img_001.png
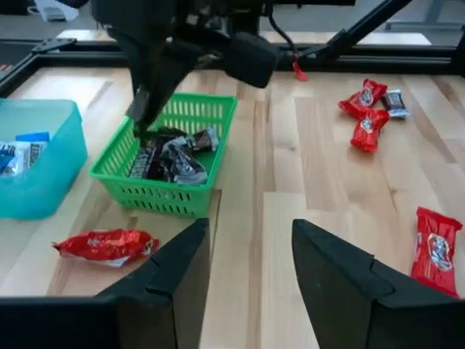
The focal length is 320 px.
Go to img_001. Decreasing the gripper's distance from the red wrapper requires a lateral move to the left.
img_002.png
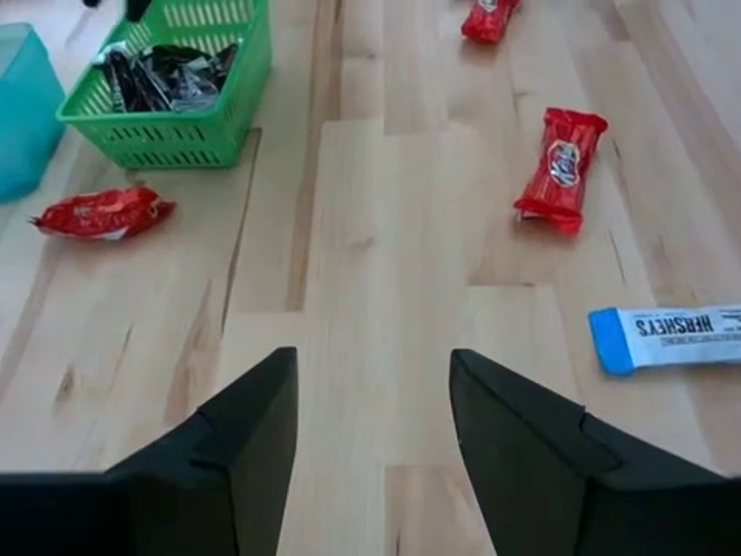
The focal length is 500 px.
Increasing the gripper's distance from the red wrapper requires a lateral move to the left.
